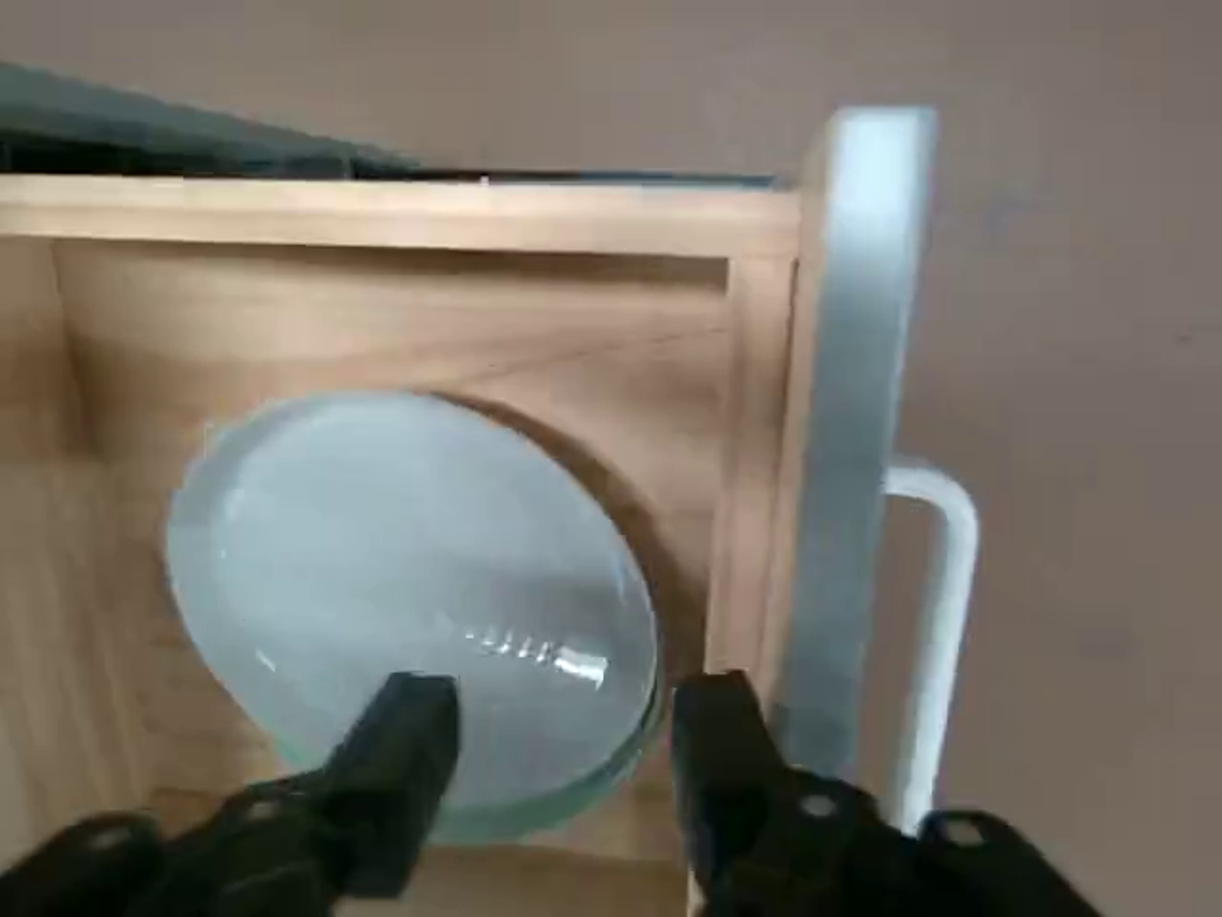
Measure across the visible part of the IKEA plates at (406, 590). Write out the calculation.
Physical span: about 18.9 cm
Opposite edges: (263, 409), (580, 809)
Span in pixels = sqrt((580 - 263)^2 + (809 - 409)^2) = 510 px
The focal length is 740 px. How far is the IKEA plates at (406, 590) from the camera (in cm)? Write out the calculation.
Depth = focal length * physical span / span in pixels = 740 * 18.9 / 510 = 27.4 cm
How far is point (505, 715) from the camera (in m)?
0.285
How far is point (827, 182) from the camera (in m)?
0.125
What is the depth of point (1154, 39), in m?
0.354
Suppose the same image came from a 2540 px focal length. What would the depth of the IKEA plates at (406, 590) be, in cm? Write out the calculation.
Depth = focal length * physical span / span in pixels = 2540 * 18.9 / 510 = 94.1 cm
